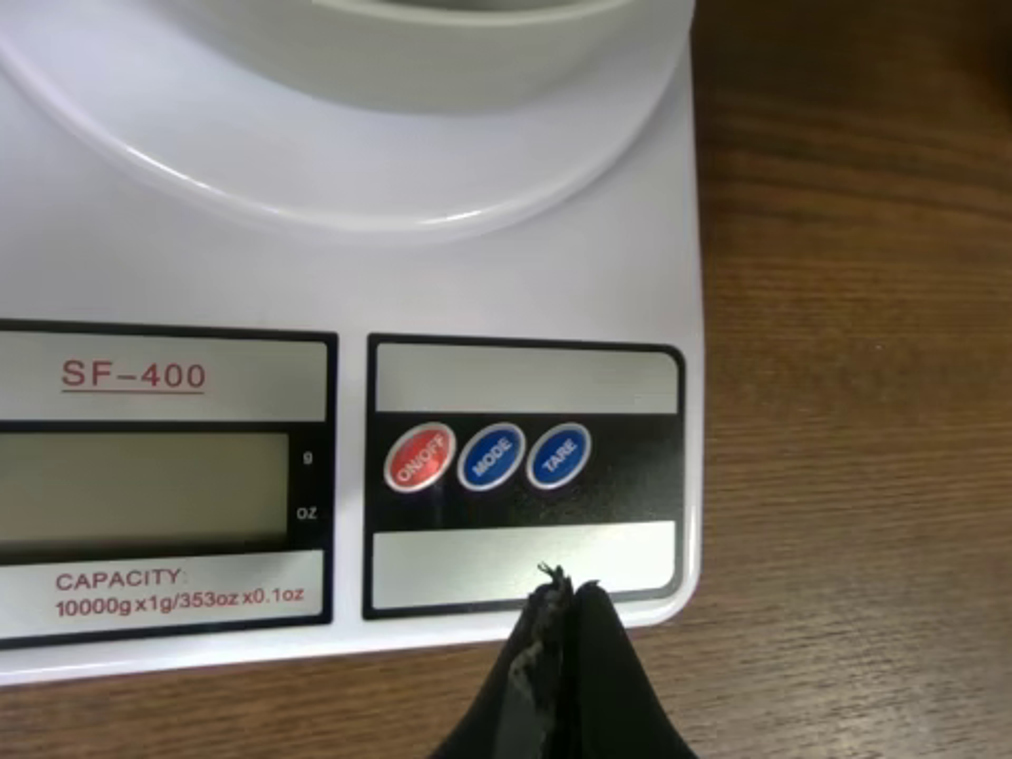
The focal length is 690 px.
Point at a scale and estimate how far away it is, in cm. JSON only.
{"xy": [308, 319], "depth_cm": 13.1}
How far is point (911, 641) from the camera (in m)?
0.188
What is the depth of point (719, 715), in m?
0.168
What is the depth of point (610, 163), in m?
0.145
